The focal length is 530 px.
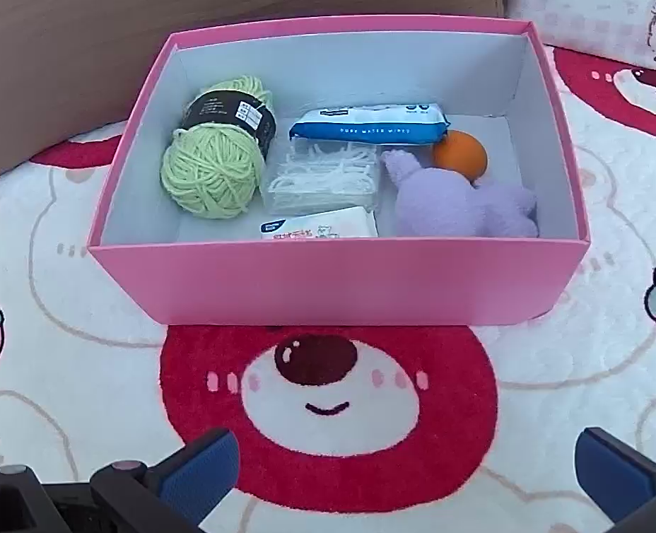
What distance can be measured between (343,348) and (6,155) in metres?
0.407

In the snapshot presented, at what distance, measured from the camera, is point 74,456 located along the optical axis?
1.071 ft

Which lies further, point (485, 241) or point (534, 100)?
point (534, 100)

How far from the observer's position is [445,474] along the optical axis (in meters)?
0.294

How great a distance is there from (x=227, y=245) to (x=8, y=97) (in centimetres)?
34.4

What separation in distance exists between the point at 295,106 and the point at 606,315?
0.306m

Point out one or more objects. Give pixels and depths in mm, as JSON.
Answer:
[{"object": "pink cardboard box", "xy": [326, 284], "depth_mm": 306}, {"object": "purple plush", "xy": [461, 206], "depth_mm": 352}]

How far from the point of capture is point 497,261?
0.272 metres

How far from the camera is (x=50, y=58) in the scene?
41.7 centimetres

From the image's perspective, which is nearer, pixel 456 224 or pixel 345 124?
pixel 456 224

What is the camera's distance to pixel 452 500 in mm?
285

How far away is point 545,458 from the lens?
0.953ft

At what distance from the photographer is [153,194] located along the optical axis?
0.370 metres

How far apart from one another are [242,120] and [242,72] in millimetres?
63

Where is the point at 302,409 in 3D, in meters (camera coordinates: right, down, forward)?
(-0.017, 0.090, 0.328)

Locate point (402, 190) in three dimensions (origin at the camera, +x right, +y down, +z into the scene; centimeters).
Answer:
(5.2, -5.4, 36.7)

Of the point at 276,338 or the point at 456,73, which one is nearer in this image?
the point at 276,338

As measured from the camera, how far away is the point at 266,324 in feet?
1.181
